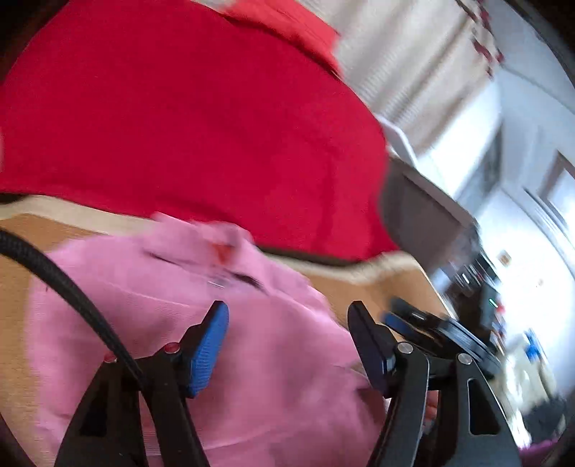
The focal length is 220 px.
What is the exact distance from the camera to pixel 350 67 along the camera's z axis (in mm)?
583

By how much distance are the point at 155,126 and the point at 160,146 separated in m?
0.050

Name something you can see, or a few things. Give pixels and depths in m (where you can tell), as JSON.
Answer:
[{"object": "black cable", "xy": [64, 287]}, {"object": "pink corduroy jacket", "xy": [172, 323]}, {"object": "red blanket", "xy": [179, 125], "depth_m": 0.388}]

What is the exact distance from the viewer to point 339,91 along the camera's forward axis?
52.6 centimetres

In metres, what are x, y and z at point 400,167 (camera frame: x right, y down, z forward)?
(0.610, -0.418, 1.008)

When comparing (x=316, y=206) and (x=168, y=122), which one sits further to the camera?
(x=316, y=206)

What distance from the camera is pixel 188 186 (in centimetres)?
41.9

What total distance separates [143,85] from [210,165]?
0.267 meters

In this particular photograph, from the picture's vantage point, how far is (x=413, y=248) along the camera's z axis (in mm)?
950

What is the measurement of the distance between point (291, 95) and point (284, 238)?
1.261 ft

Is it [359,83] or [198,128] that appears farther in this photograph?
[359,83]

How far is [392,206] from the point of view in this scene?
41.12 inches

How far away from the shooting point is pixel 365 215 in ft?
2.244

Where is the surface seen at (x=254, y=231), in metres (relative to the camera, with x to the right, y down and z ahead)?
(-0.073, -0.032, 0.497)

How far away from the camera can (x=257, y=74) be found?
431 mm

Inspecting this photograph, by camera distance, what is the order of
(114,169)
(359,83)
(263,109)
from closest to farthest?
(114,169) → (263,109) → (359,83)

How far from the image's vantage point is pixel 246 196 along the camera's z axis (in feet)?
1.590

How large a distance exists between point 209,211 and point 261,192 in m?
0.131
